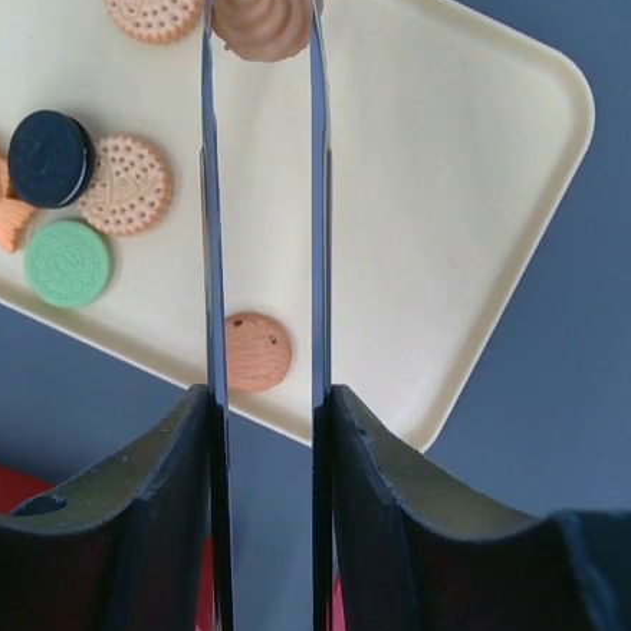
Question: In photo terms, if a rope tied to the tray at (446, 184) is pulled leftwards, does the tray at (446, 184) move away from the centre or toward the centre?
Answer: Toward the centre.

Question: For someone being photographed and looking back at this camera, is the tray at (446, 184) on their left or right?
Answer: Left.

